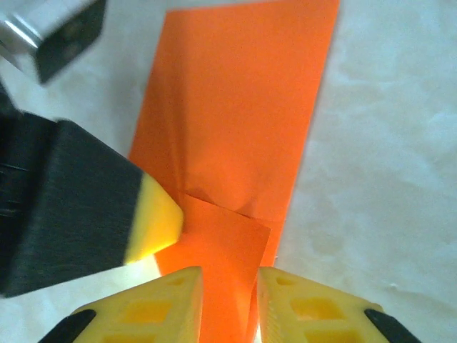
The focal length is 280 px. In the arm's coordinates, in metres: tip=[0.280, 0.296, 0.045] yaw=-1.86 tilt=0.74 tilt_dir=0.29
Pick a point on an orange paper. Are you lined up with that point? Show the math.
Orange paper: pixel (224, 119)
Spot straight below the gripper: (264, 265)
Error right in the picture ≈ -0.018 m
Error up in the picture ≈ 0.069 m
Picture right, in the arm's axes = (cos(yaw), sin(yaw)) = (cos(-1.86), sin(-1.86)) = (-0.285, -0.958)
Picture up, in the arm's axes = (-sin(yaw), cos(yaw)) = (0.958, -0.285)
Move = error right * picture right + error up * picture up = -0.018 * (-0.285, -0.958) + 0.069 * (0.958, -0.285) = (0.071, -0.002) m
New position = tip + move = (0.280, 0.296) + (0.071, -0.002) = (0.351, 0.294) m
Distance to move = sqrt(0.071^2 + (-0.002)^2) = 0.071 m
Lined up (within 0.02 m)? 0.071 >= 0.02, so no
